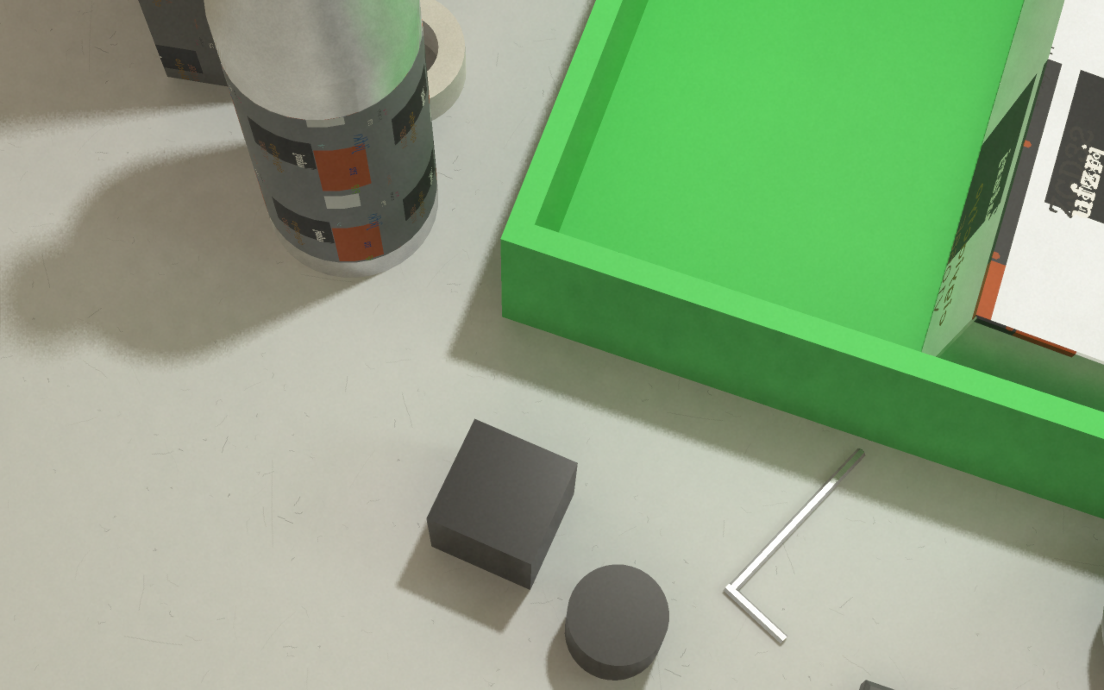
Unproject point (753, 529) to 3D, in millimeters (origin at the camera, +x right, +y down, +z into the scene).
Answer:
(77, 70, 648)

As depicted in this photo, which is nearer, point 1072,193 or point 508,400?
point 1072,193

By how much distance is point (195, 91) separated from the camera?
0.710 metres

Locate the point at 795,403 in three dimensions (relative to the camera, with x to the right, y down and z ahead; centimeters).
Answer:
(9.4, 2.2, 65.3)

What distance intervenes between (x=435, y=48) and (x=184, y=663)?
0.892ft

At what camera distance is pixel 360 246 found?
654mm

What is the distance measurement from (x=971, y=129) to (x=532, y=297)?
0.673 feet

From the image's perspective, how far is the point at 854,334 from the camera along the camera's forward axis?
1.956 ft

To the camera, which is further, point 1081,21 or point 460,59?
point 460,59

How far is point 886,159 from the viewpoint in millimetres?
702

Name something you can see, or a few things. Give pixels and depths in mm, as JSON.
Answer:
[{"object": "hex key", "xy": [780, 540], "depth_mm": 643}, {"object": "cylinder", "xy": [616, 622], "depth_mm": 603}]

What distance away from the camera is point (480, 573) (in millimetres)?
639

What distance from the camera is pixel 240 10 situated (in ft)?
1.728

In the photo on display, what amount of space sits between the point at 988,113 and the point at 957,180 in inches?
1.39

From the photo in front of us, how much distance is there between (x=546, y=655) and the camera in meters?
0.629

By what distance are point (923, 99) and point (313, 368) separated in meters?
0.278

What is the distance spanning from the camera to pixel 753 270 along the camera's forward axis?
683mm

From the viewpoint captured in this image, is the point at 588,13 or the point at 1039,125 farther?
the point at 588,13
